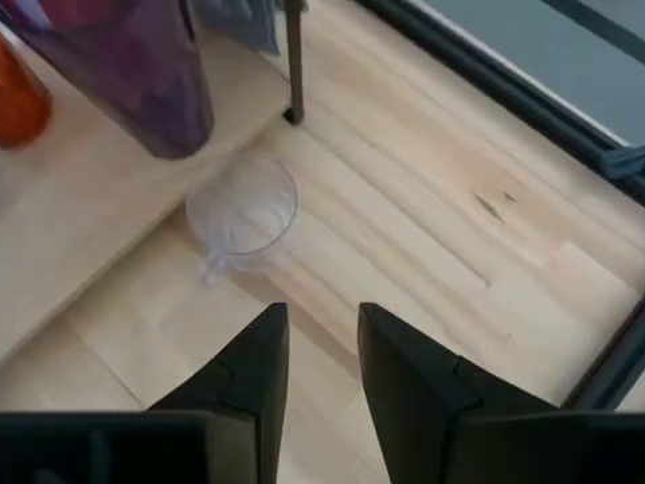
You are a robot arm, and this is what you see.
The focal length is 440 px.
How far away from the viewer does the spot at 233,30 sit? Roughly is fine. 334 millimeters
Of the two, the pale plank shelf seen at 50,291 and the spot at 378,51, which is closest to the camera? the pale plank shelf seen at 50,291
How far is the pale plank shelf seen at 50,291 to the spot at 351,342? Roughly is fine. 233 millimeters
How much distance lies between the spot at 233,30 and the spot at 355,323, point to point? Roughly is fine. 250 millimeters
